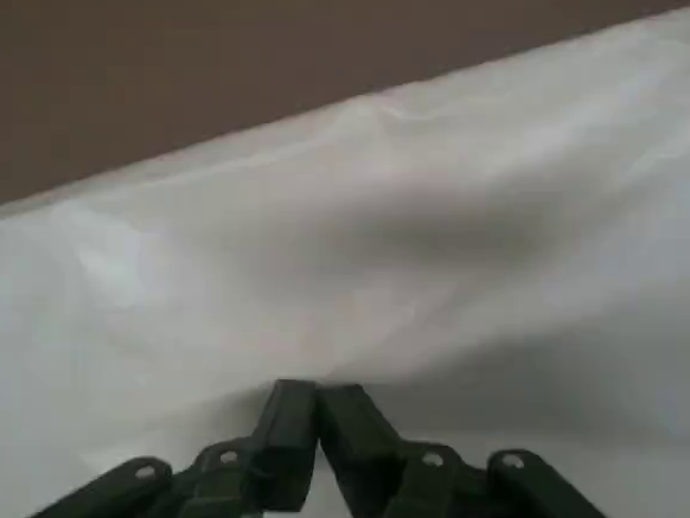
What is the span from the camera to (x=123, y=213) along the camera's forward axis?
0.173 m

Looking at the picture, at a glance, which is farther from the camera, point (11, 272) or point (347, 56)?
point (11, 272)

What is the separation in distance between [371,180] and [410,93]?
0.030 m

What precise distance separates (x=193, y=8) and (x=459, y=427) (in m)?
0.174

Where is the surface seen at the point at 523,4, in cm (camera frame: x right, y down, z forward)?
(5.6, -8.0, 14.1)

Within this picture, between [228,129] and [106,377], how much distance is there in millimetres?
107

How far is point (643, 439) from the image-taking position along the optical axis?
141mm

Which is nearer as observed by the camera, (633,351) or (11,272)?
(633,351)

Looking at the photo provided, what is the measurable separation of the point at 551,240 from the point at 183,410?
14.5 centimetres

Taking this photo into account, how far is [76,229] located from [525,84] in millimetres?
169

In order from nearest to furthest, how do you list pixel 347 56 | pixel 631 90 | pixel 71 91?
pixel 631 90
pixel 347 56
pixel 71 91

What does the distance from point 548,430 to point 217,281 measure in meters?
0.123

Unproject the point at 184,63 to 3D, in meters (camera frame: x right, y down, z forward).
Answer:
(-0.058, -0.071, 0.168)

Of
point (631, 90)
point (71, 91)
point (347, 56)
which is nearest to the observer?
point (631, 90)

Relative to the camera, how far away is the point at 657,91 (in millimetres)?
132

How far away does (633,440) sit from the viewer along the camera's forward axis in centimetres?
14.1

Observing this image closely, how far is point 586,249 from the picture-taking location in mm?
140

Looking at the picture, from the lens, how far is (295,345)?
163 mm

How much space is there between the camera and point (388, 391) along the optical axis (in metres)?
0.156

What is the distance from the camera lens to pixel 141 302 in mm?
175

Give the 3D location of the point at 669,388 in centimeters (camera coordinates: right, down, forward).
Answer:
(10.0, 4.0, 13.8)

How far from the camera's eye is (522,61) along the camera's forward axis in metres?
0.140

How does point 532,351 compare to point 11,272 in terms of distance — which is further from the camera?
point 11,272
